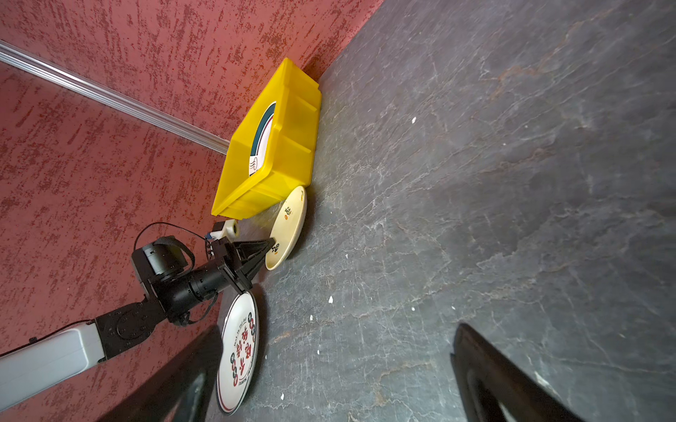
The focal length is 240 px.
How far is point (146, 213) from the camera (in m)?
0.674
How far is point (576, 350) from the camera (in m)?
0.139
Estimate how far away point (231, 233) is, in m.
0.501
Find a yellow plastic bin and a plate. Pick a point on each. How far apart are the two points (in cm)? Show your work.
Yellow plastic bin: at (247, 194), depth ≈ 48.7 cm
Plate: at (287, 226), depth ≈ 46.6 cm
Difference across the image ≈ 10.5 cm
Depth difference = 48.7 − 46.6 = 2.1 cm
Total distance = √(difference across the image² + depth difference²) = √(10.5² + 2.1²) = 10.7 cm
